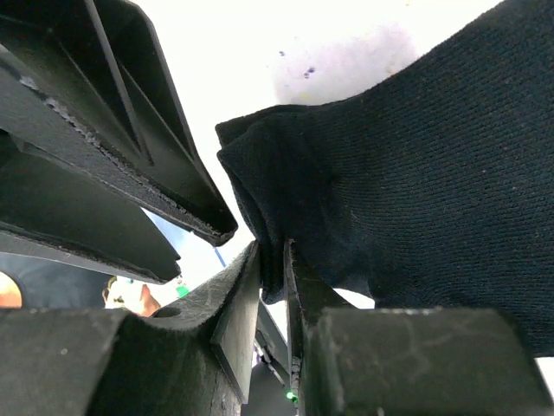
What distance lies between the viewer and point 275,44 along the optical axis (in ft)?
0.435

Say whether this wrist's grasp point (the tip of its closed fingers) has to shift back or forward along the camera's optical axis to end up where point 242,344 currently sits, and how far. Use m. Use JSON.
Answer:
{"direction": "back", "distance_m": 0.058}

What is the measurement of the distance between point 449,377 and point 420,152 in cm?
7.4

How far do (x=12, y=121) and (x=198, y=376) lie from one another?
6.3 cm

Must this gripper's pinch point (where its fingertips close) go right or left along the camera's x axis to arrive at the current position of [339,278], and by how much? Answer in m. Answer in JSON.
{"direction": "right", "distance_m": 0.030}

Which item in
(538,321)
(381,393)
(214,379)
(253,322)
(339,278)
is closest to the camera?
(381,393)

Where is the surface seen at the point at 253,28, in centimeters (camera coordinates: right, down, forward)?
(-1.3, -7.3, 13.9)

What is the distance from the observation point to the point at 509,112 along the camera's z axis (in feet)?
0.240

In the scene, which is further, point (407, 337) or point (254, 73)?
point (254, 73)

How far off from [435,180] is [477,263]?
2.6 centimetres

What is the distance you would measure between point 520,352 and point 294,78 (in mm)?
121

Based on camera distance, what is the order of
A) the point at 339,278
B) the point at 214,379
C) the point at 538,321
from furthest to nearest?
1. the point at 339,278
2. the point at 538,321
3. the point at 214,379

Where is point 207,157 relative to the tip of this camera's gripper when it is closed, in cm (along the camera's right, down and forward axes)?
(-5.3, -5.5, 10.8)

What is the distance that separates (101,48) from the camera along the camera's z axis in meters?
0.086

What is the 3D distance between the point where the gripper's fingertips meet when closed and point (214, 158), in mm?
119

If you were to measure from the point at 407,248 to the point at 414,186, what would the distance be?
0.023 meters

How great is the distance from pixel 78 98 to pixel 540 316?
129 millimetres

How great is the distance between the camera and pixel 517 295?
90 millimetres

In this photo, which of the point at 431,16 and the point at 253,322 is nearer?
the point at 431,16

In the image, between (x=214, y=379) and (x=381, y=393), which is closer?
(x=381, y=393)

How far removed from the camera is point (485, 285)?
96 millimetres

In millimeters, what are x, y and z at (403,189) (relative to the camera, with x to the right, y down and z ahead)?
(36, -5, 103)

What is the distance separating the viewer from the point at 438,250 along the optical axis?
103mm

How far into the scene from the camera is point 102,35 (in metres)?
0.087

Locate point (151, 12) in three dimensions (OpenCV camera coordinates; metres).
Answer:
(-0.085, -0.124, 0.216)

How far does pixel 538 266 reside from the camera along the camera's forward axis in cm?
8.3

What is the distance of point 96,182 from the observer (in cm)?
12.0
